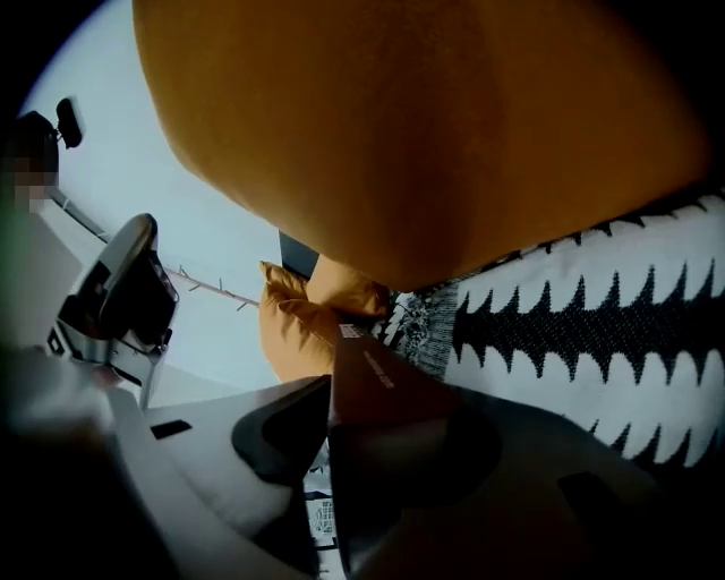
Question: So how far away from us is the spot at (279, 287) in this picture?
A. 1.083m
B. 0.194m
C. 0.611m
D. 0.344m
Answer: C. 0.611m

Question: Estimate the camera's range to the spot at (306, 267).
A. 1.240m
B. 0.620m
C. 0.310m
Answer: B. 0.620m

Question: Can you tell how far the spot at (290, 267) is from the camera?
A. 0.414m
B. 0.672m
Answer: B. 0.672m

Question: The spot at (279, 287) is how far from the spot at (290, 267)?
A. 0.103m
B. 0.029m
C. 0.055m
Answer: A. 0.103m

